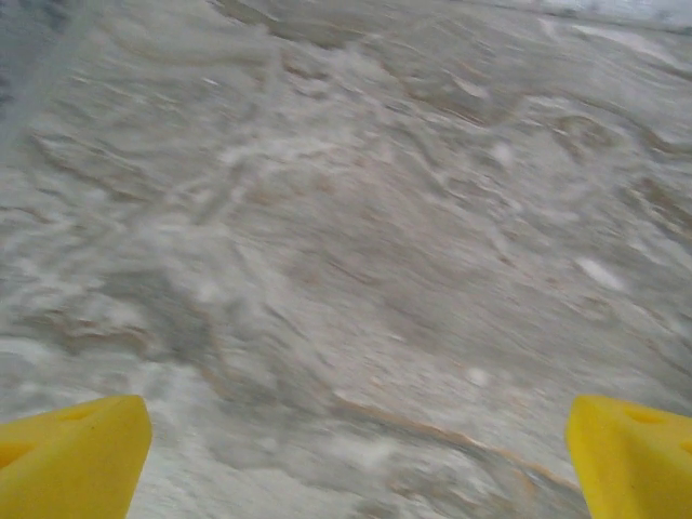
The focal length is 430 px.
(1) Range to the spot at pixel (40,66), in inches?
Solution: 14.7 in
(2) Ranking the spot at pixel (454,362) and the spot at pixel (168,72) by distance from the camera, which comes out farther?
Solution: the spot at pixel (168,72)
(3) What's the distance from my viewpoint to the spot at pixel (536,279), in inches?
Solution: 11.1 in
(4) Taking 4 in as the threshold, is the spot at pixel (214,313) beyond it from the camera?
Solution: yes
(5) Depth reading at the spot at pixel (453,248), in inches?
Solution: 11.5 in
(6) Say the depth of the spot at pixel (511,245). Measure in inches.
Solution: 11.5 in
